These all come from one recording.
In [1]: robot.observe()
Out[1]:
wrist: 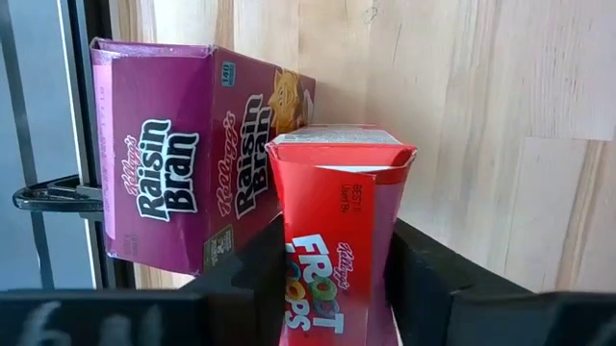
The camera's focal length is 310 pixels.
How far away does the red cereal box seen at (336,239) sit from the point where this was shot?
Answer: 3.2 in
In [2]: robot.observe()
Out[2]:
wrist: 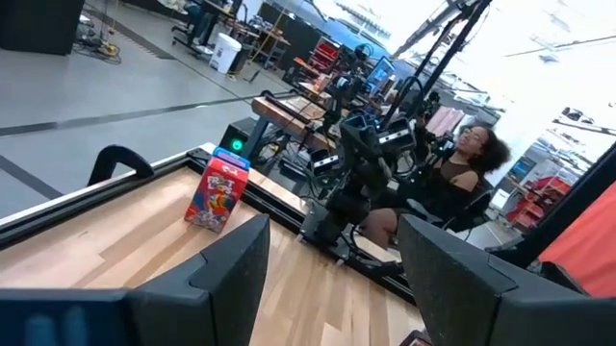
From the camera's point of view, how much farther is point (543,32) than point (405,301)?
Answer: 126.9 in
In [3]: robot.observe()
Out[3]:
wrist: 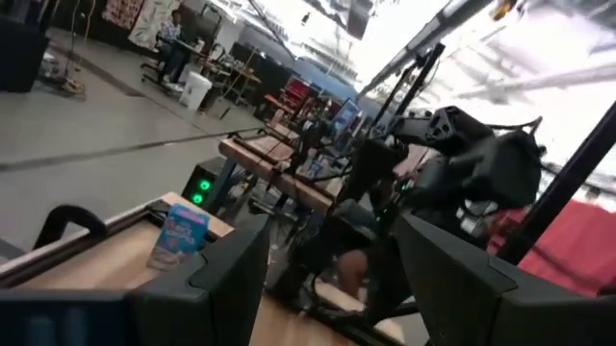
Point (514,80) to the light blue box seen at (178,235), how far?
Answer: 187.3 in
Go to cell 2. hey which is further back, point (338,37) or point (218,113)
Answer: point (338,37)
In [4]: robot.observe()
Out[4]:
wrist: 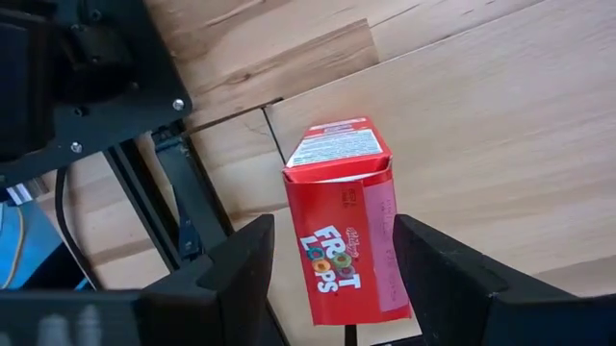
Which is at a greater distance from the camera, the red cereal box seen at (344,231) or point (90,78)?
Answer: point (90,78)
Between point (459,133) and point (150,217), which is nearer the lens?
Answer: point (459,133)
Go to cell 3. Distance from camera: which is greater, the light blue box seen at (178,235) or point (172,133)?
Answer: point (172,133)
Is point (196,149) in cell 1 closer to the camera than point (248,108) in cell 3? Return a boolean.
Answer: true
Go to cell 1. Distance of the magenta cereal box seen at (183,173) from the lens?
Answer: 3.6 in
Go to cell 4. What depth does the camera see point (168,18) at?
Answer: 10.3 in
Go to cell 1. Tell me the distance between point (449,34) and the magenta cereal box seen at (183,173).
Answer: 6.5 in
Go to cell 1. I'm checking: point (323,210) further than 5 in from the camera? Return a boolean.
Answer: false
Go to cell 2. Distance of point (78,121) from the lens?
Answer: 88.5 in
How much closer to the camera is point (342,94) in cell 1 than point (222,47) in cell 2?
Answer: 199.7 in
